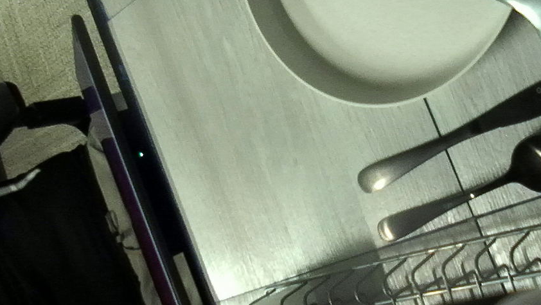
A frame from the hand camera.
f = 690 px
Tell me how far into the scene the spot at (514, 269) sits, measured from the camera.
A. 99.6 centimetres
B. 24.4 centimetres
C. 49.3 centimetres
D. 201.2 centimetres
C.
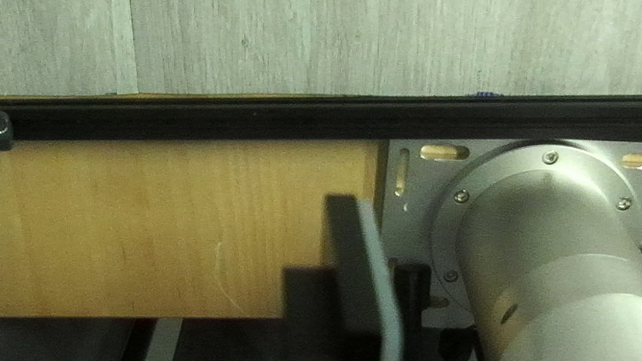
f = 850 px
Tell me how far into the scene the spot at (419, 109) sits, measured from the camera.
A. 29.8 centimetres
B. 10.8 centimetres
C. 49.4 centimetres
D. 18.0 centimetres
C.
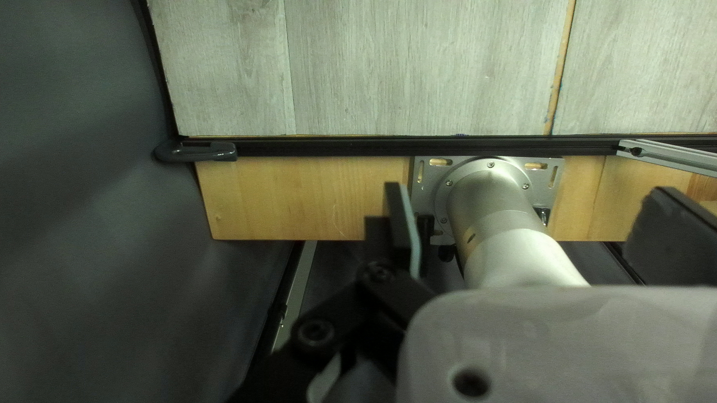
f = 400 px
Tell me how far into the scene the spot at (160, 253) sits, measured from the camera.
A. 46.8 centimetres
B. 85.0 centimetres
A.
